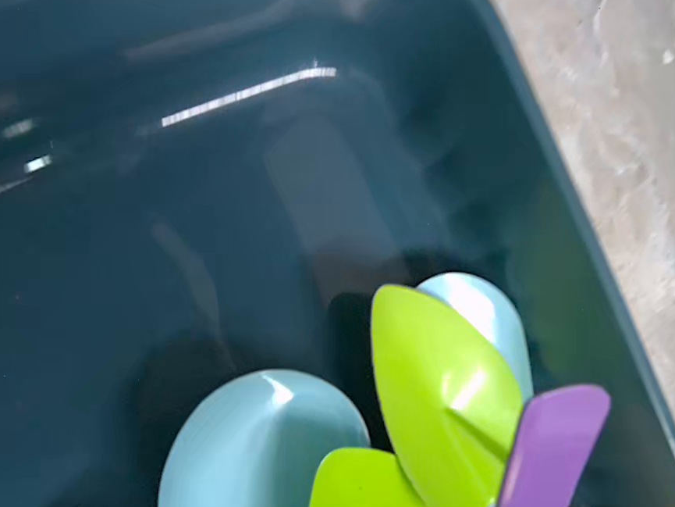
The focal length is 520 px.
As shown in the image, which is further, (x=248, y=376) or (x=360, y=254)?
(x=360, y=254)

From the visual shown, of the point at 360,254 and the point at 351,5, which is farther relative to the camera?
the point at 360,254

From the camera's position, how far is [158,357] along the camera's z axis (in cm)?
19.8

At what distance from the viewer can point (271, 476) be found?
0.194 metres

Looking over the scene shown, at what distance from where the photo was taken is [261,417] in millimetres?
193

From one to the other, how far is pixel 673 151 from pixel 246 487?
0.277 m

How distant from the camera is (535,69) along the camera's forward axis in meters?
0.255

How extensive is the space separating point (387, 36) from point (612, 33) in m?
0.158

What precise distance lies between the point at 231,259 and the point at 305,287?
0.028 m

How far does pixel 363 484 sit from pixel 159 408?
74mm

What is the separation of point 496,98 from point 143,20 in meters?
0.107

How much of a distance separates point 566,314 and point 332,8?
0.452 ft

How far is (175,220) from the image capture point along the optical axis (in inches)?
7.96

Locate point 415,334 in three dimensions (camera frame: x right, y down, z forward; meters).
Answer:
(0.031, 0.029, 0.197)

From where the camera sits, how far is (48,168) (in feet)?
0.634

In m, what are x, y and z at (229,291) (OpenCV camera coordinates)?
(-0.037, 0.014, 0.205)

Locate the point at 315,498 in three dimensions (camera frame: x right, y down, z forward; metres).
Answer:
(-0.006, 0.080, 0.185)

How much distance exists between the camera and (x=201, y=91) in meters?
0.204

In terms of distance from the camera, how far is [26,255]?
0.191m

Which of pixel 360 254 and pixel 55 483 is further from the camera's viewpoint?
pixel 360 254

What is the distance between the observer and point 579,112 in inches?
10.25
